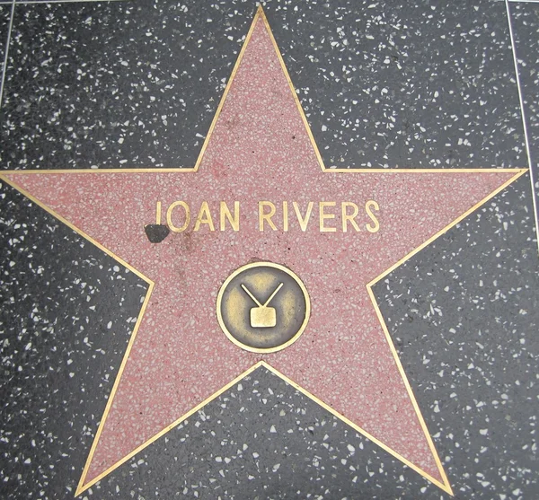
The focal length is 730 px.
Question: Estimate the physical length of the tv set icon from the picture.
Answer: about 0.08 meters

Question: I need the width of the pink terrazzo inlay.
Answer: about 0.83 meters

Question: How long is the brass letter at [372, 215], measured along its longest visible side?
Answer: about 0.05 meters

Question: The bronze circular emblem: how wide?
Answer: about 0.15 meters

